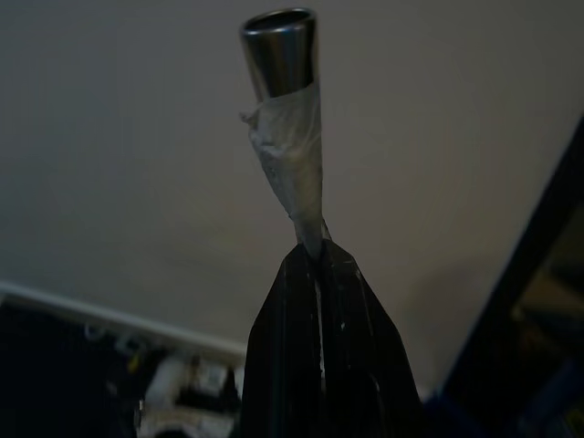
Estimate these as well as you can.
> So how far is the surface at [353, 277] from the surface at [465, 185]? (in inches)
about 12.2 in
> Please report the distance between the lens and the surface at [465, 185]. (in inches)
about 13.6 in
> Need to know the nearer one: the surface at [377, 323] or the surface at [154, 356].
the surface at [377, 323]
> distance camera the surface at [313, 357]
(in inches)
about 2.6 in
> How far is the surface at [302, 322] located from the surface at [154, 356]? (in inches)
about 33.6 in
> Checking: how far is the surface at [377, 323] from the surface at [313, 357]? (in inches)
about 0.6 in
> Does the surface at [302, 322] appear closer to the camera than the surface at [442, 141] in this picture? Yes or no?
yes
